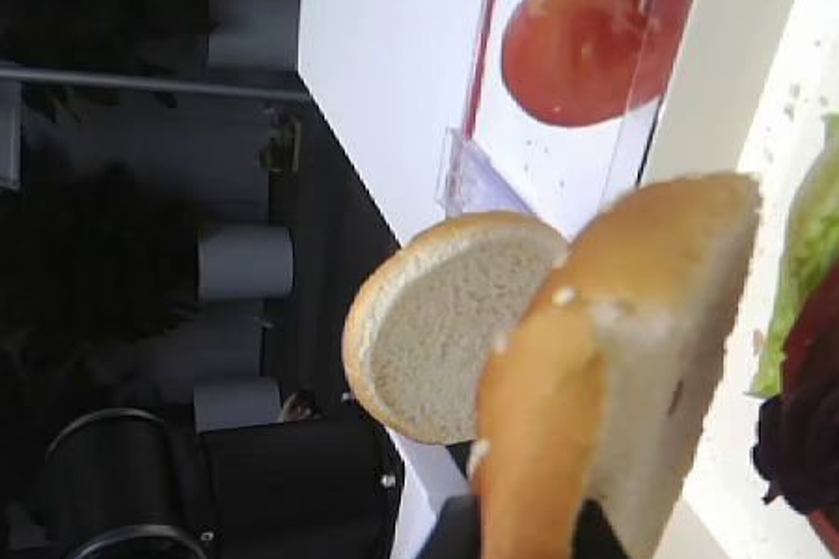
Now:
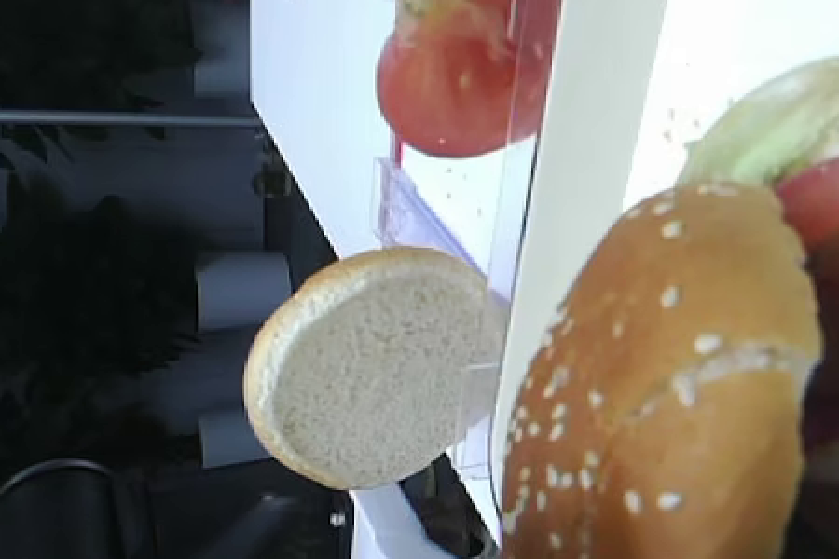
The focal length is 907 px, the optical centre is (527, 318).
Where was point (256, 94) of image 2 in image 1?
[302, 63]
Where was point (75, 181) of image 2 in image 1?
[82, 145]
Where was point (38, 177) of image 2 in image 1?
[45, 140]
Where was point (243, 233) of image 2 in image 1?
[247, 206]
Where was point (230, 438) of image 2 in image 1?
[222, 406]
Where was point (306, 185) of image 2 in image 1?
[355, 155]
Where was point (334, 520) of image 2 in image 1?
[385, 481]
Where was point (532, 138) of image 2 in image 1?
[647, 109]
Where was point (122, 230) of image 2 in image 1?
[126, 196]
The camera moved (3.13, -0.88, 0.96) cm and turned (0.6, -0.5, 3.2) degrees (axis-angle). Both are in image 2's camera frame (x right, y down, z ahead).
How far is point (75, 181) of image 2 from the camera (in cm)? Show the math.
Match in image 1: (82, 145)
Lens distortion: small
Corrected for the turn = (82, 145) rotated by (-0.6, 0.5, -3.2) degrees = (84, 180)
Parallax in x = 84 - 75 = 9 px, too small to triangulate
Estimated depth ≈ 340.1 cm
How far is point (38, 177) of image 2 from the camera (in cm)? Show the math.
Match in image 1: (45, 140)
Lens distortion: small
Corrected for the turn = (45, 140) rotated by (-0.6, 0.5, -3.2) degrees = (47, 177)
Parallax in x = 47 - 38 = 9 px, too small to triangulate
Estimated depth ≈ 334.6 cm
